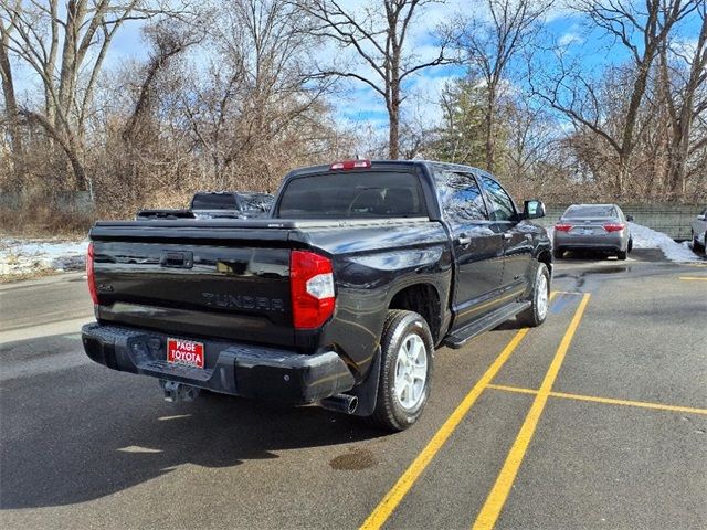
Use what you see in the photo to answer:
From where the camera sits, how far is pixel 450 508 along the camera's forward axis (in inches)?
114

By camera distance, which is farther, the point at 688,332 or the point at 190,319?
the point at 688,332

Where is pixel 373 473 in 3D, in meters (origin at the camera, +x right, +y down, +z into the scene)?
(0.12, 1.27, 3.28)

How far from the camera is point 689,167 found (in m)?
31.6

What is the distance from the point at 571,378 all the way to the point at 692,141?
33.0 metres

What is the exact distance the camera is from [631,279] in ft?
36.1

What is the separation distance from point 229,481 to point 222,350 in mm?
784

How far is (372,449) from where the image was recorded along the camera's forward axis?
358cm

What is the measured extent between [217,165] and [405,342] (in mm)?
21126

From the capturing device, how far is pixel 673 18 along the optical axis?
28.2 meters

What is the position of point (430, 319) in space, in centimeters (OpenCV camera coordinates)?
(61, 43, 425)

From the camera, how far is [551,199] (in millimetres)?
26453

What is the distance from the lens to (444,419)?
404 centimetres

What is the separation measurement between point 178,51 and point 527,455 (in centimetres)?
2583

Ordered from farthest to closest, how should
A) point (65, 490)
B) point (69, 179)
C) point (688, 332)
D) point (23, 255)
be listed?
point (69, 179) > point (23, 255) > point (688, 332) > point (65, 490)

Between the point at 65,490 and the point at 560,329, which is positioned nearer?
the point at 65,490

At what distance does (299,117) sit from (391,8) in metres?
8.46

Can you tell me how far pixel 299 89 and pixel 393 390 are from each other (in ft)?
89.6

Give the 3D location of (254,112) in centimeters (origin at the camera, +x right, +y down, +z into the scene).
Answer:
(-445, -689, 2423)

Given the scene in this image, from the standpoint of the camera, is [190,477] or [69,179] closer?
[190,477]

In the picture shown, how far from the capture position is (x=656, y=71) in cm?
2914

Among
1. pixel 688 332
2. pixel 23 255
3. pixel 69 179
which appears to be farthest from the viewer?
pixel 69 179

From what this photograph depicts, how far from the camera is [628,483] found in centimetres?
310
